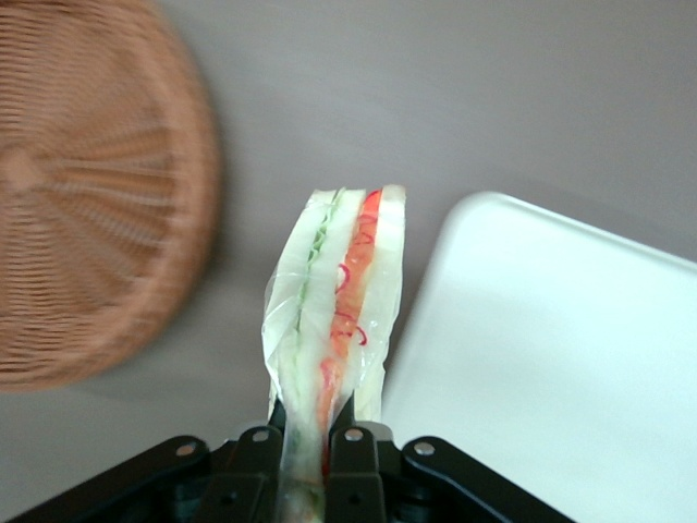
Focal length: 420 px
If I drew a straight line from the sandwich seen at [337, 326] to the spot at pixel [572, 33], how long would it be? Reply in plain English.
Answer:
The 3D distance between the sandwich seen at [337, 326] and the spot at pixel [572, 33] comes to 28.2 centimetres.
What's the range from the camera to the sandwich seen at [337, 326]? Reply in plain English.
Answer:
The sandwich seen at [337, 326] sits 14.9 centimetres from the camera.
Quick sanity check: the spot at pixel [233, 64] more than 15 centimetres out from the camera?
Answer:
Yes
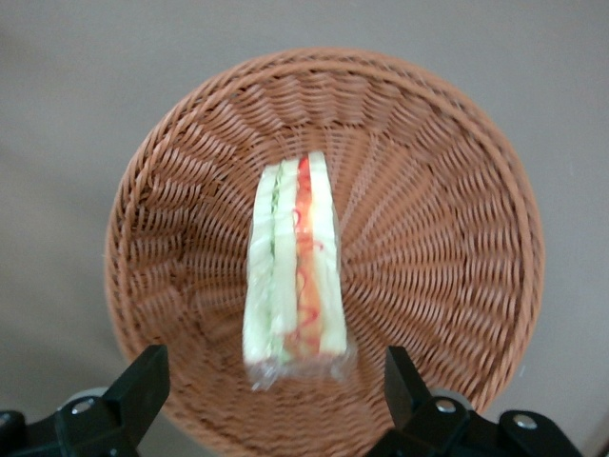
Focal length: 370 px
If I drew a straight line from the spot at pixel [130, 260] to the spot at pixel [198, 111], how long would it be? Reply in plain English.
Answer:
The 3D distance between the spot at pixel [130, 260] and the spot at pixel [198, 111] comes to 10.9 centimetres.
What's the range from the camera to the sandwich seen at [292, 270]? Reply in plain English.
Answer:
The sandwich seen at [292, 270] sits 19.6 centimetres from the camera.
Quick sanity check: the round reddish-brown woven basket seen at [438, 189] more than 40 centimetres out from the camera?
Answer:
No
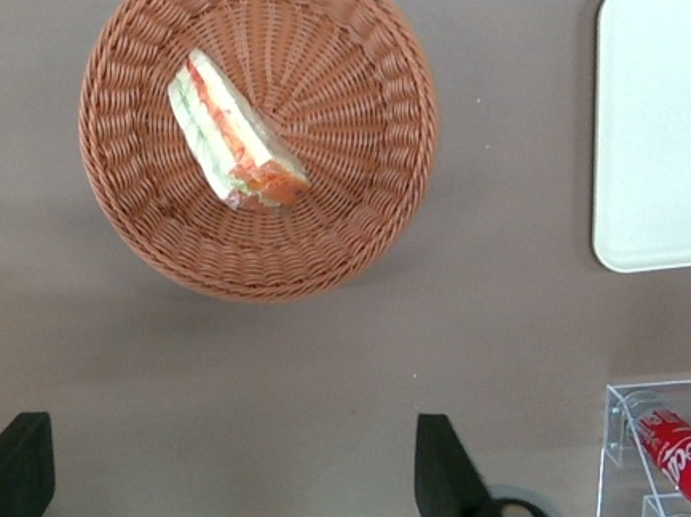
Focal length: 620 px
If I drew a straight line from the spot at pixel [184, 378] to the basket seen at [128, 201], how long would it be? Reply in plain English.
Answer:
The 3D distance between the spot at pixel [184, 378] and the basket seen at [128, 201] comes to 19.8 centimetres.
What's the range from the camera to the basket seen at [128, 201]? Reply in plain English.
Answer:
The basket seen at [128, 201] sits 52.0 centimetres from the camera.
Quick sanity check: the spot at pixel [224, 107] more than 110 centimetres out from the camera?
Answer:
No
